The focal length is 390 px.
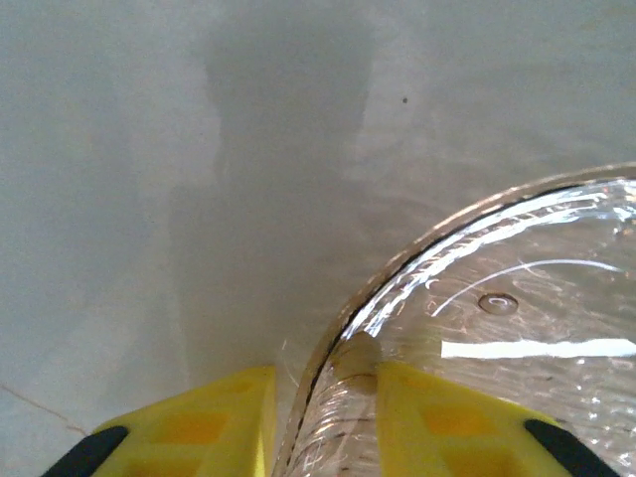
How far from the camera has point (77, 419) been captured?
91mm

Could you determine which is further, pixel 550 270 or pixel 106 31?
pixel 550 270

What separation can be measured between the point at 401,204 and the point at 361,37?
0.031 meters

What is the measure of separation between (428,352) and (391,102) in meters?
0.055

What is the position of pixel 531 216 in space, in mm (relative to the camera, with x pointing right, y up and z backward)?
(43, 4, -78)

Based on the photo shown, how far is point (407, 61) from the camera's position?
0.068 meters

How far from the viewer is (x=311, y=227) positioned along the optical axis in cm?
7.6

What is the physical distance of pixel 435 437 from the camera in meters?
0.060

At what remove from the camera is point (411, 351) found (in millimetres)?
89

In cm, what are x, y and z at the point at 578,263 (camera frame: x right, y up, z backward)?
(5.6, -0.6, -8.3)

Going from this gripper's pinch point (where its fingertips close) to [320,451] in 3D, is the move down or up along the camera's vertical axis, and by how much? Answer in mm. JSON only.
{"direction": "down", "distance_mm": 20}

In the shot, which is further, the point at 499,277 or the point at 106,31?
the point at 499,277

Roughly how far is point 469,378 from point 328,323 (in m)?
0.038

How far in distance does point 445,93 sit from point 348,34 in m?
0.020

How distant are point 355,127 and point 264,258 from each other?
3.1 cm

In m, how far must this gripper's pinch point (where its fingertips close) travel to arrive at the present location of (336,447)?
0.019

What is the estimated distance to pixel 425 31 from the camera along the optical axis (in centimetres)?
6.6

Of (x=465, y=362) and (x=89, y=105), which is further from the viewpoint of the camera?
(x=465, y=362)

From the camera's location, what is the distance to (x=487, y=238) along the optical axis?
0.080 metres

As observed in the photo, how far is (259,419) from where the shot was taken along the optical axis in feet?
0.234

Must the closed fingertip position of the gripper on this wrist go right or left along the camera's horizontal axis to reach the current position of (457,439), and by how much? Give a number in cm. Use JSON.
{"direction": "right", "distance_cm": 2.0}

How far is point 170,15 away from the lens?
0.204ft

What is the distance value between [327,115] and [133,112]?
3.4cm

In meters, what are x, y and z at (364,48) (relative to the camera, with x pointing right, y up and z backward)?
(0.008, 0.032, -0.066)

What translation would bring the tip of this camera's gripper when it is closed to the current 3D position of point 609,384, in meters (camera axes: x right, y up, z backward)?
(0.072, -0.002, -0.004)
